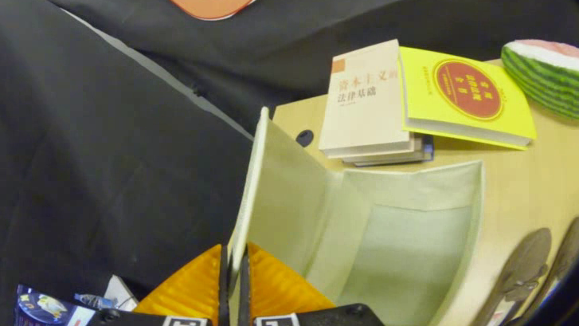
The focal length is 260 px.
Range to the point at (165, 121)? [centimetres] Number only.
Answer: 81.1
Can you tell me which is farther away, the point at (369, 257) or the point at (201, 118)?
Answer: point at (201, 118)
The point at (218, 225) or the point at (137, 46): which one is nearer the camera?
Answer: point at (137, 46)
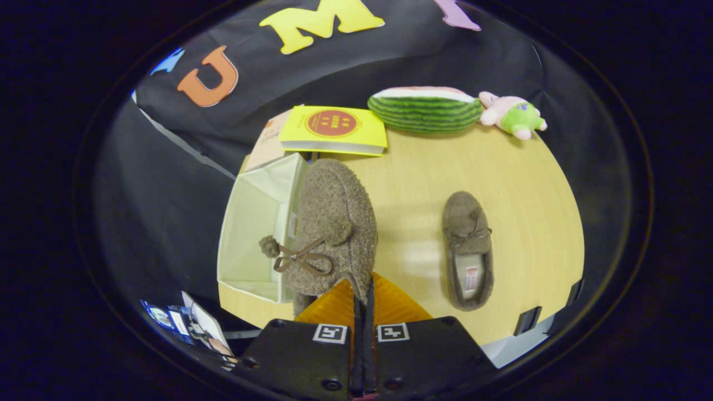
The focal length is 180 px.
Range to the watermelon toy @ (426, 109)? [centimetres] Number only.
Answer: 33.5
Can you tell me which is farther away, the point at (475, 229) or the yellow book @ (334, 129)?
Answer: yellow book @ (334, 129)
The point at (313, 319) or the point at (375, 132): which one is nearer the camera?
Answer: point at (313, 319)
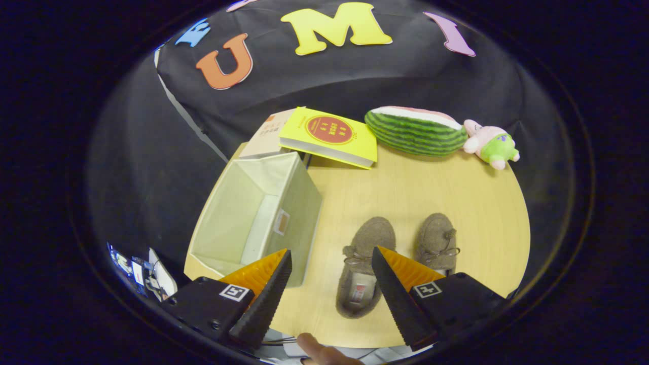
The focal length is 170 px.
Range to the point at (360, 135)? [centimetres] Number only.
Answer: 46.1
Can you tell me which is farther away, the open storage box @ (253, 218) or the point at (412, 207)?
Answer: open storage box @ (253, 218)
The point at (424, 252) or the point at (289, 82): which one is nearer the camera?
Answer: point at (424, 252)
